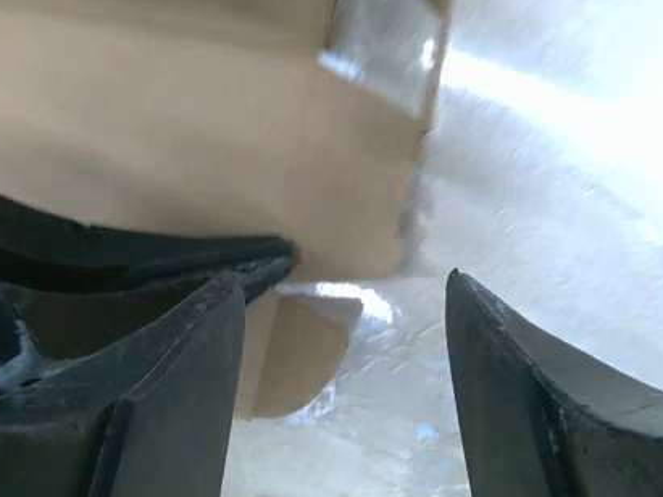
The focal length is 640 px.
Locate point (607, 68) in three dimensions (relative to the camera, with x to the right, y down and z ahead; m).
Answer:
(0.097, -0.063, 0.215)

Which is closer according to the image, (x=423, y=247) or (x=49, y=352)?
(x=49, y=352)

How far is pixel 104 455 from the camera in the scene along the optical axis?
0.218 ft

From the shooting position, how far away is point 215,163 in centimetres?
24.4

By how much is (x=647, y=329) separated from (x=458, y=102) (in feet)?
0.352

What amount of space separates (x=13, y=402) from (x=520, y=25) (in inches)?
7.90

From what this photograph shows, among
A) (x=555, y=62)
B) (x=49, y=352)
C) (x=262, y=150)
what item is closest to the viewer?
(x=49, y=352)

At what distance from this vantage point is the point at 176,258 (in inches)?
7.81

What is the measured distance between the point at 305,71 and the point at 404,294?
9.1cm

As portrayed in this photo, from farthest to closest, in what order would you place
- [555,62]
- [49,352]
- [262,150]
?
[262,150] → [555,62] → [49,352]

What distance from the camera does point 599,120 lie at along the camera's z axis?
8.62 inches

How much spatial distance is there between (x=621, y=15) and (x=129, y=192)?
194mm

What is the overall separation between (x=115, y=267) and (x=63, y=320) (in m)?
0.030

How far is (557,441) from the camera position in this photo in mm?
70

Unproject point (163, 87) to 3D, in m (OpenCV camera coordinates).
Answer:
(-0.065, -0.062, 0.243)

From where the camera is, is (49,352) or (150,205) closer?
(49,352)

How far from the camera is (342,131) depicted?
0.234 m

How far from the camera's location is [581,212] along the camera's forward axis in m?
0.225

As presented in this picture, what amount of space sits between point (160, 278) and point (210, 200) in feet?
0.196

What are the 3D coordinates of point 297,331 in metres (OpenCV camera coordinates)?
(-0.013, 0.031, 0.241)

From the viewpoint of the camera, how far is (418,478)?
253mm

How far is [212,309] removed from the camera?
0.117 meters
